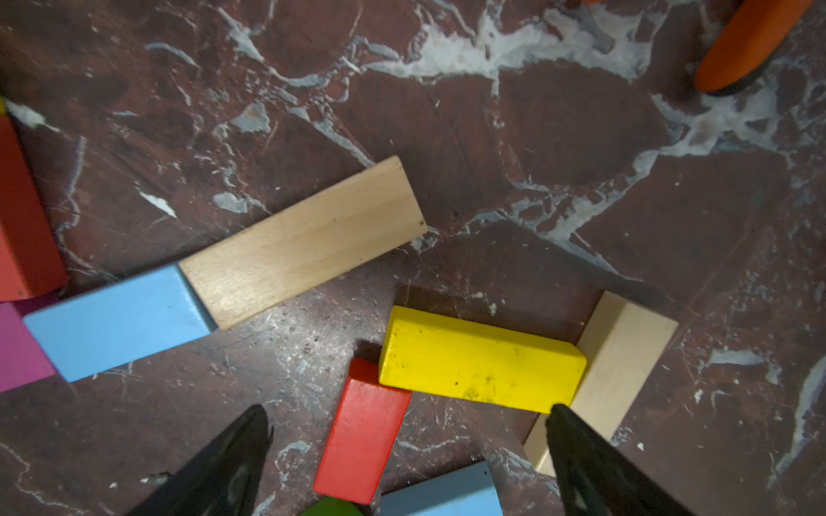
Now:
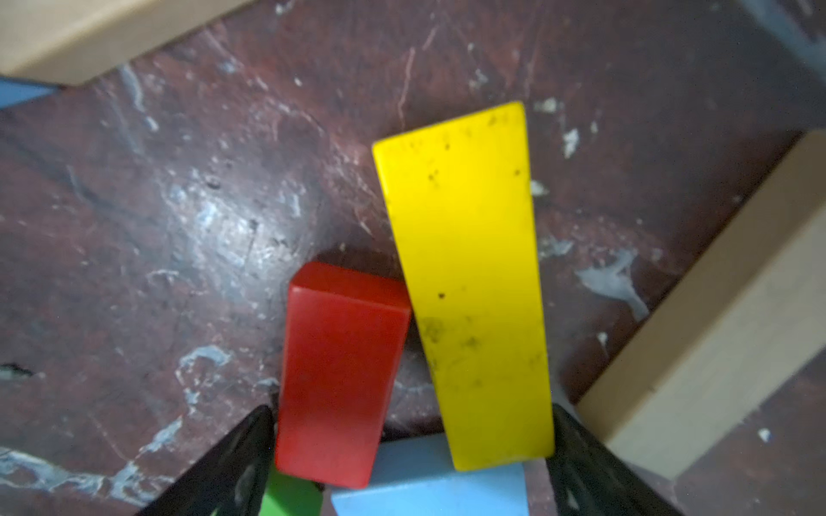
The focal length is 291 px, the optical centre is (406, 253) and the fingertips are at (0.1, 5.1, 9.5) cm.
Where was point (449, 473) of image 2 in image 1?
[458, 498]
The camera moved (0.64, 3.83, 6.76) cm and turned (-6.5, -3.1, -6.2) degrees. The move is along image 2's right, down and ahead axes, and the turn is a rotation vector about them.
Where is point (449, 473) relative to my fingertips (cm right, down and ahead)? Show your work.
Same point in image 1: (458, 498)
Lens distortion: small, but non-square pixels can throw off triangulation
Depth ≈ 8.7 cm
Right of the camera ≈ 1.3 cm
Down from the camera ≈ 6.2 cm
Offset = (right, down, depth) - fingertips = (1.3, 6.2, 8.7) - (0.1, 5.1, 9.5) = (1.2, 1.1, -0.8) cm
Would the fingertips close on that exact spot? yes
